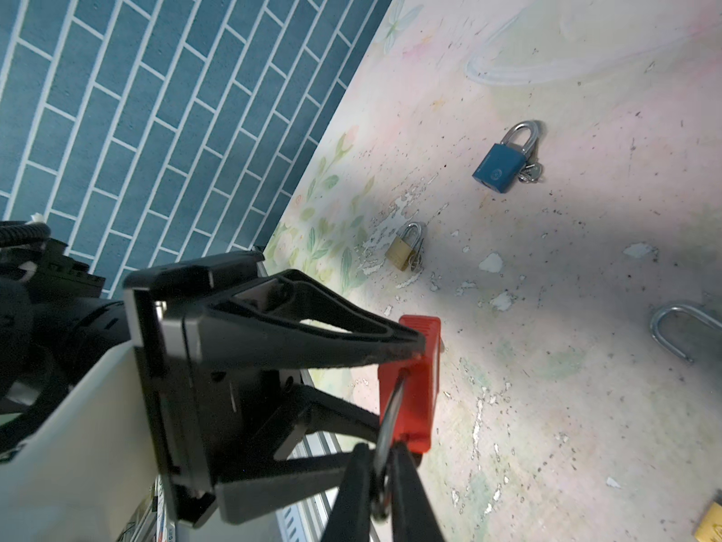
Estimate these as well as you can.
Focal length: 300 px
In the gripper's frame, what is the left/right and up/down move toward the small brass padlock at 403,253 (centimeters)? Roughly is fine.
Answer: It's 3 cm right and 4 cm down.
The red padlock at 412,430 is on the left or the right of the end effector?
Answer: That's right.
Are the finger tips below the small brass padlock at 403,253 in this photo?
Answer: Yes.
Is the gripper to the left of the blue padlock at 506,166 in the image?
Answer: Yes.
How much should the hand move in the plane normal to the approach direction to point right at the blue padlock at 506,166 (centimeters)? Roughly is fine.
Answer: Go 12 cm right and 5 cm up.
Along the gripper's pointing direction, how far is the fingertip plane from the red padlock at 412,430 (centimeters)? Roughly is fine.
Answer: Roughly 2 cm ahead of the tips.
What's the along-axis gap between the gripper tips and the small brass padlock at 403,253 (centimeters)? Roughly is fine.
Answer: Close to 26 cm.
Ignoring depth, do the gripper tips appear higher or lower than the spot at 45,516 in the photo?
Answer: The gripper tips are higher in the photo.
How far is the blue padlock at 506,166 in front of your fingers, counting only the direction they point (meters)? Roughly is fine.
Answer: Around 0.23 m forward.
